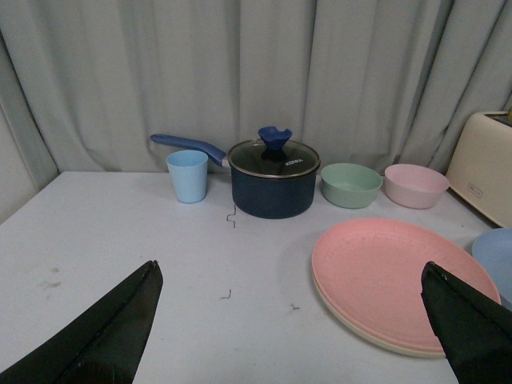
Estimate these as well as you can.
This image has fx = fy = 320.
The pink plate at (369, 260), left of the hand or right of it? Pretty sure it's right.
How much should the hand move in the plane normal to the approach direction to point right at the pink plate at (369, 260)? Move 15.9 cm right and 24.7 cm down.
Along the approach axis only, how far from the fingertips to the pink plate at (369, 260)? It's 28.3 cm.
